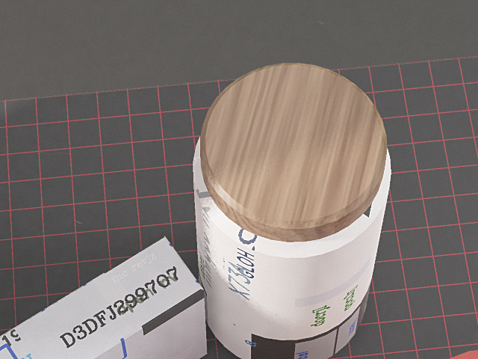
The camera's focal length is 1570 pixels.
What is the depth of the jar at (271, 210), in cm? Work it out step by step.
True size: about 6.9 cm
Opposite edges: (195, 210), (384, 210)
Apparent size = 384 - 195 = 189 px
Distance from the camera = focal length * true size / apparent size = 1570 * 6.9 / 189 = 57.3 cm
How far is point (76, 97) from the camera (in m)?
0.719
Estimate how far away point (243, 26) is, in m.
1.506
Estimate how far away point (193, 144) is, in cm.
70.8
